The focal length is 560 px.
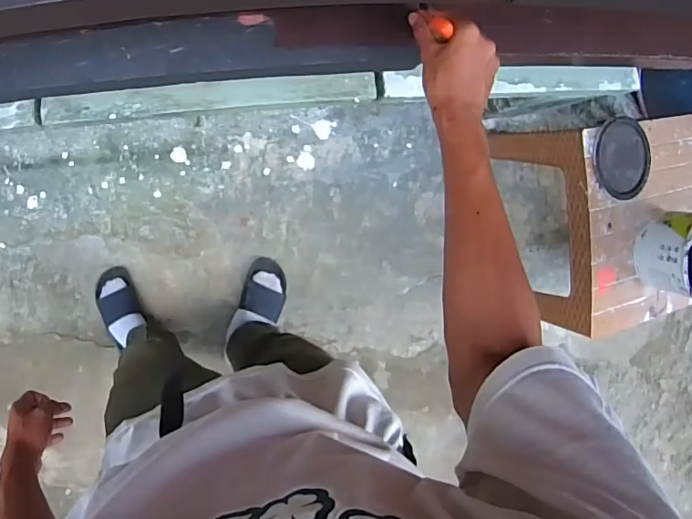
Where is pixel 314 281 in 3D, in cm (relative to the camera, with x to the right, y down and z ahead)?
(-8.5, 5.8, 152.3)

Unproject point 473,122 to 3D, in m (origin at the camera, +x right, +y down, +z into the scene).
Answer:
(0.131, -0.129, 0.539)

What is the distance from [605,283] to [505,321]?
33.35 inches

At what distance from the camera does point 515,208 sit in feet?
5.199

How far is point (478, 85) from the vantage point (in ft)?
1.826

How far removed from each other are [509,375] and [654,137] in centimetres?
103.8

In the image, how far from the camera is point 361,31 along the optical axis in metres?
0.676

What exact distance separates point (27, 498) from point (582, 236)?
44.93 inches

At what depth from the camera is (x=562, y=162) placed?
1209mm

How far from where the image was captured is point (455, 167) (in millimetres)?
522

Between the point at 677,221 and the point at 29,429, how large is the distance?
1.269 m

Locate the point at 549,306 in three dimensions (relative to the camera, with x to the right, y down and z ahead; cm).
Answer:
(51.3, 12.7, 133.4)

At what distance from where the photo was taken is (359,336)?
1567 mm

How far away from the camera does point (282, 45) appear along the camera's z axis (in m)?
0.659

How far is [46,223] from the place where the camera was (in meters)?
1.359

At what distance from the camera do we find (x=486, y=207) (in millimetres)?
498
